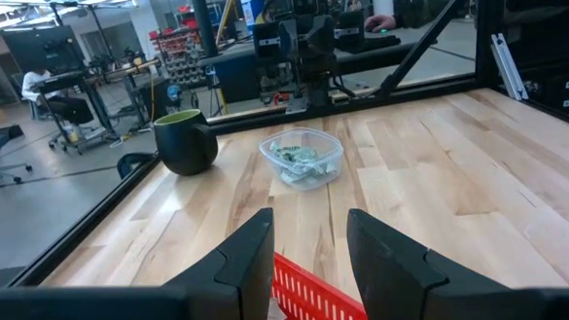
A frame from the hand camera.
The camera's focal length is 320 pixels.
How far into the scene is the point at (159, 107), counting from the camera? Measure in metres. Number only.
4.4
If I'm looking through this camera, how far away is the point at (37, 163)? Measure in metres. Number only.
3.7
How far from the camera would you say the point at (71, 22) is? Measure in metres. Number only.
4.0
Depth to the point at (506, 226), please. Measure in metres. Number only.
0.3
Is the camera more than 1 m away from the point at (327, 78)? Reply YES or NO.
NO
